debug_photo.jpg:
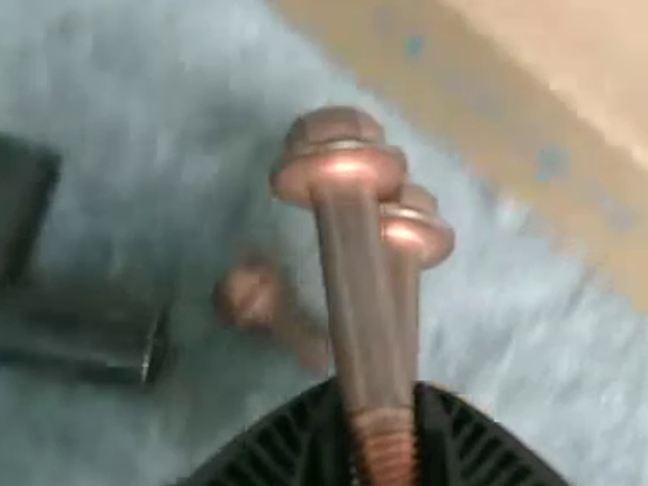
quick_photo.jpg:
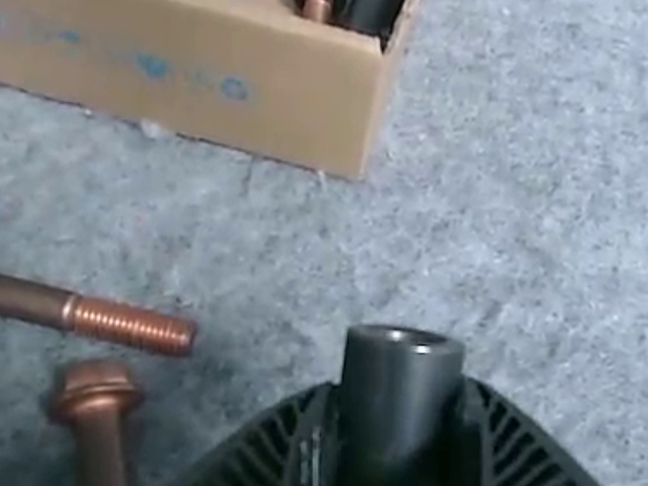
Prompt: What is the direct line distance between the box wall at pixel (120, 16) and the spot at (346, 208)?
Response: Roughly 7.7 centimetres.

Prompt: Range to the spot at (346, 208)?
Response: Roughly 22.9 centimetres from the viewpoint.

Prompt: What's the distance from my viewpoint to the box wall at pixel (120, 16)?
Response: Its depth is about 20.9 centimetres.

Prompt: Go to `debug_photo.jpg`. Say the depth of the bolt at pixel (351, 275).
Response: It's roughly 12.9 centimetres from the lens.

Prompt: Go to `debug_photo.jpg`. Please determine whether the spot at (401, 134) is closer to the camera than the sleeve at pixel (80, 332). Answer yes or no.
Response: No.

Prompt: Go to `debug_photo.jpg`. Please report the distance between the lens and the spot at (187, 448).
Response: Somewhere near 18.1 centimetres.

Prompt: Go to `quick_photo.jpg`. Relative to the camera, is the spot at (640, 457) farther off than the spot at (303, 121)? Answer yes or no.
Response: No.

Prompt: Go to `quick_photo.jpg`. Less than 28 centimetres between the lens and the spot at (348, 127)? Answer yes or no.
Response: Yes.

